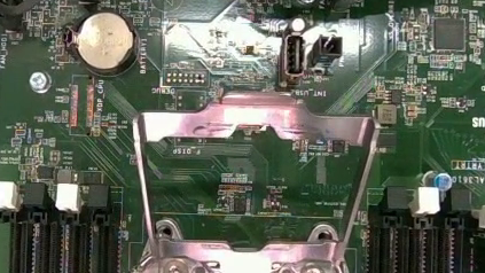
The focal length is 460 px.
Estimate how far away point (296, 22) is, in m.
0.151
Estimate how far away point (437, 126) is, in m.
0.162
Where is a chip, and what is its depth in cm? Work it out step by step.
Position in the image: (450, 30)
Opposite edges: (433, 34), (466, 34)
Size in the image = 466 - 433 = 33 px
Real size ≈ 1.2 cm
Distance = focal length * real size / size in the image = 460 * 1.2 / 33 = 16.7 cm
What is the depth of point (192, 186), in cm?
16.1
